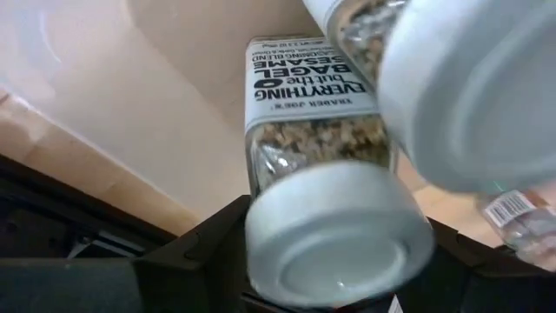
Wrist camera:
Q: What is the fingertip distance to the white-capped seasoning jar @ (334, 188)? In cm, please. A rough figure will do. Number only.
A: 5
